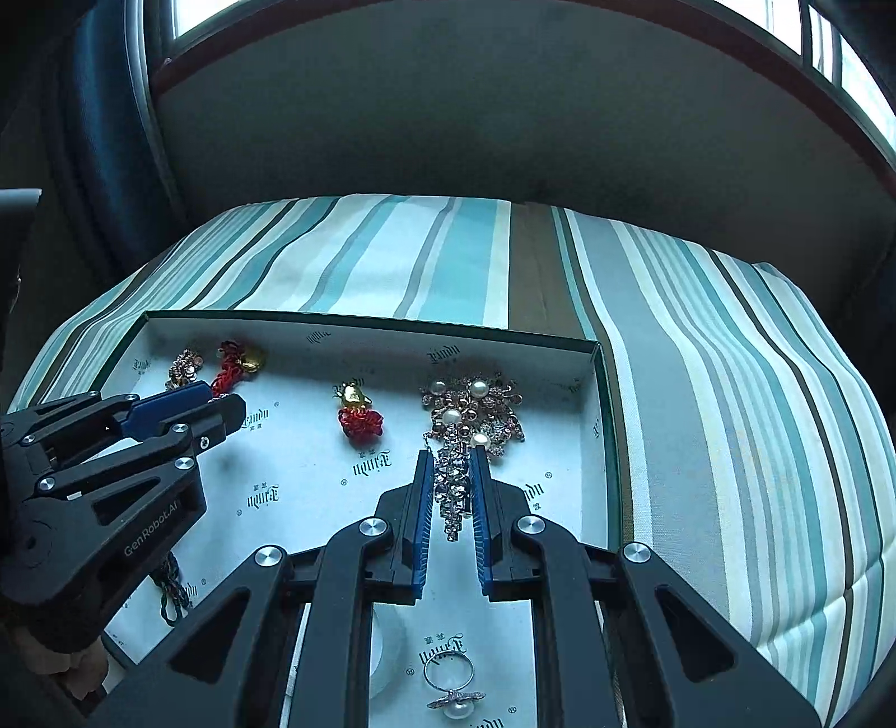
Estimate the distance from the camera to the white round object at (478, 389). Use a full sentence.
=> From the viewpoint of this photo, the white round object at (478, 389) is 16.6 cm away.
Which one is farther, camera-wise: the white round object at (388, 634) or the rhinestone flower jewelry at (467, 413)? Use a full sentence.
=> In this photo, of the white round object at (388, 634) and the rhinestone flower jewelry at (467, 413), the more distant one is the rhinestone flower jewelry.
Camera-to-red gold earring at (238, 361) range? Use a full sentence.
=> Looking through the camera, the red gold earring at (238, 361) is about 19.0 cm away.
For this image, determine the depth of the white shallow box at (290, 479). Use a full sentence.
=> The camera is separated from the white shallow box at (290, 479) by 15.1 cm.
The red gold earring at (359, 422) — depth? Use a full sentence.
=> Measured from the camera, the red gold earring at (359, 422) is 15.8 cm away.
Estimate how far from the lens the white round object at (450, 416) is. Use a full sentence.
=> The white round object at (450, 416) lies at roughly 16.2 cm from the camera.
